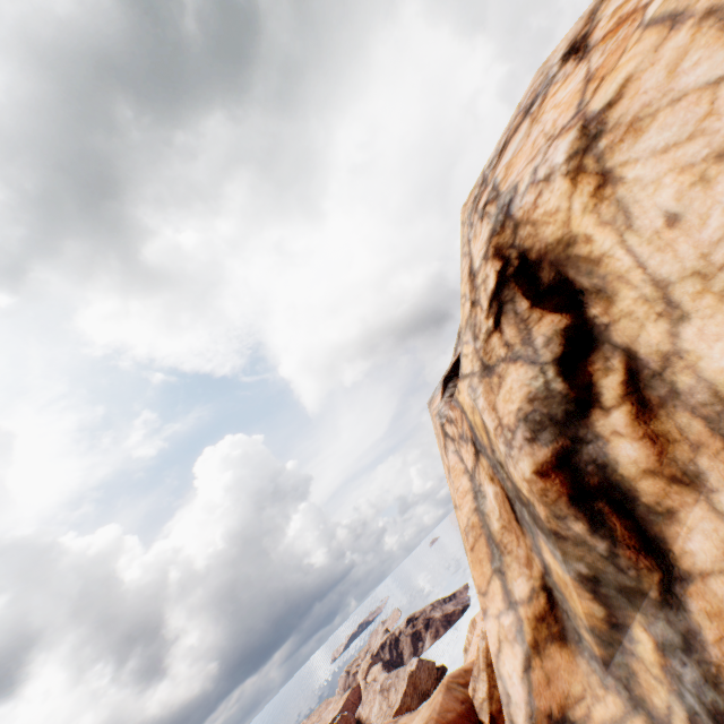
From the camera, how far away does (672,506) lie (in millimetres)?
2914

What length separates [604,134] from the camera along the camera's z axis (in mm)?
3539

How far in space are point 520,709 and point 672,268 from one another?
4.80 metres

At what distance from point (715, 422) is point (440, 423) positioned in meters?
4.91

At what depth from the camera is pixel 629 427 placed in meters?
3.24

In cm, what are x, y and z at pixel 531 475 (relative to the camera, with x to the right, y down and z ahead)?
(176, 119, 378)

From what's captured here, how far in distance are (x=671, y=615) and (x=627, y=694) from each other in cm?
87

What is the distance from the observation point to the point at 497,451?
15.2ft

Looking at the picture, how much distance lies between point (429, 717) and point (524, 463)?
11202 millimetres

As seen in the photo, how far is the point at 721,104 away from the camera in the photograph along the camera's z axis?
2.73 metres

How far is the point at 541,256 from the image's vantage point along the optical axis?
4.35 meters

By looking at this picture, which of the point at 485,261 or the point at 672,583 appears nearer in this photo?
the point at 672,583

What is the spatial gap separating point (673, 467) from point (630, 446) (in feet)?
1.06

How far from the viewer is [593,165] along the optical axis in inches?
143

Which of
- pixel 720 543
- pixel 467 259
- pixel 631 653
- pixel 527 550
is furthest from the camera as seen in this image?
pixel 467 259

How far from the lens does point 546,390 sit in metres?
3.91

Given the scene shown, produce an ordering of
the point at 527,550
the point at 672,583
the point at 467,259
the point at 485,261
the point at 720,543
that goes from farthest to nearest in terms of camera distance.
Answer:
the point at 467,259 > the point at 485,261 > the point at 527,550 > the point at 672,583 > the point at 720,543

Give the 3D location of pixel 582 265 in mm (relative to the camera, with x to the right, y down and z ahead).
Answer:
(2304, -1013, 3791)

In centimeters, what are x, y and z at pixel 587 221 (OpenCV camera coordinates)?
(231, -144, 370)

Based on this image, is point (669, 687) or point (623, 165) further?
point (623, 165)

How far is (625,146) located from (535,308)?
5.58 feet

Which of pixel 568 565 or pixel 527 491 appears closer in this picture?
pixel 568 565

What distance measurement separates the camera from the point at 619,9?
3.92 metres
